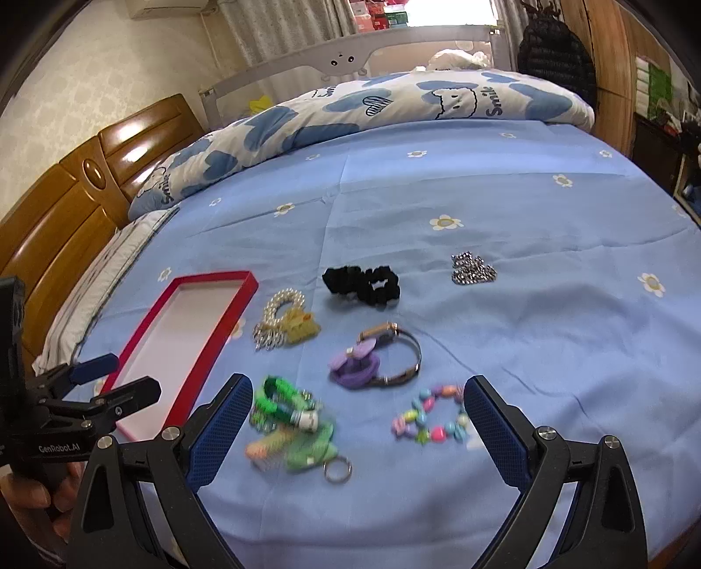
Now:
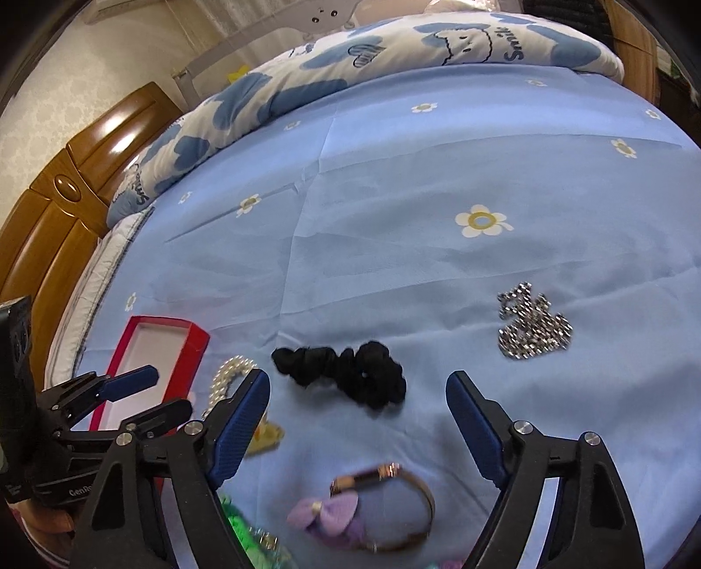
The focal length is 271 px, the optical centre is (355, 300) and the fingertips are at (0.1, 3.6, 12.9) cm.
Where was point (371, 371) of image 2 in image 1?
[382, 279]
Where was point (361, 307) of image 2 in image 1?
[371, 262]
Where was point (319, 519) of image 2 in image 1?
[350, 356]
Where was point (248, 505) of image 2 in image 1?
[290, 376]
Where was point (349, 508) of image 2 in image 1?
[370, 345]
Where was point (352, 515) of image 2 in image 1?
[372, 348]
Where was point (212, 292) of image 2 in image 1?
[256, 260]
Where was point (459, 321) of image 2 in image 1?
[429, 268]
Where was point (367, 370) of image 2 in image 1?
[379, 279]
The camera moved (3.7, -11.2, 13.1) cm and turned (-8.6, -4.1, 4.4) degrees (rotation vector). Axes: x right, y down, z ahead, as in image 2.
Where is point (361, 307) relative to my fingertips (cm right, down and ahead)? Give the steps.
Match in image 1: (371, 262)
Lens distortion: small
With the camera's turn undone = (371, 262) rotated by (8.6, 4.1, -4.4) degrees = (387, 217)
Shift in y = 217 - 307 = -90 px
Pixels from centre = 217 - 300 = -83 px
Depth = (focal length * move down - pixels from centre * move ahead) / shift = (271 * (-11.2) - (-83) * 13.1) / (-90) = (-3035.2 - (-1087.3)) / (-90) = -1947.9 / (-90) = 21.6 cm
Right of the camera = (x - centre x) * depth / focal length = (361 - 355) * 21.6 / 271 = 0.5 cm
Down from the camera = (y - centre y) * depth / focal length = (307 - 300) * 21.6 / 271 = 0.6 cm
From the fingertips = (right, down, depth) - fingertips = (0.5, 0.6, 21.6) - (0.1, 3.6, 12.9) = (0.4, -3.0, 8.7) cm
Between the fingers? no
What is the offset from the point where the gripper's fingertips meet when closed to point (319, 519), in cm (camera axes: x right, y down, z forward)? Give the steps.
Match in image 1: (350, 356)
Lens distortion: too large to triangulate
Estimated depth: about 11.6 cm
Right of the camera: about -2.1 cm
Down from the camera: about 12.6 cm
From the fingertips = (right, down, depth) - fingertips = (-2.1, 12.6, 11.6) - (0.1, 3.6, 12.9) = (-2.2, 9.0, -1.3) cm
Between the fingers? no
